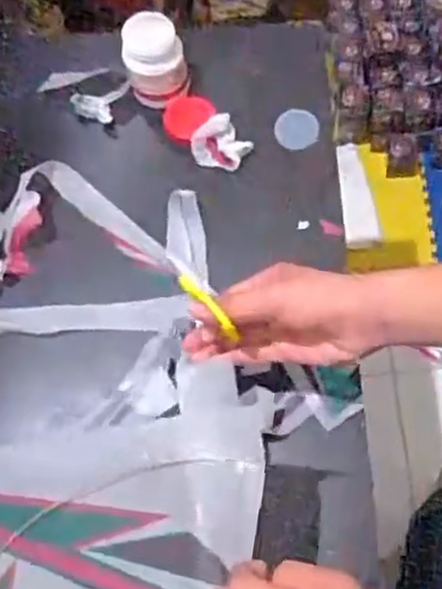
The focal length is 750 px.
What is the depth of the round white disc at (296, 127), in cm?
77.7
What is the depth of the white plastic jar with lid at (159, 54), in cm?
74.4
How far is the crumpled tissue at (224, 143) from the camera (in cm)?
75.7
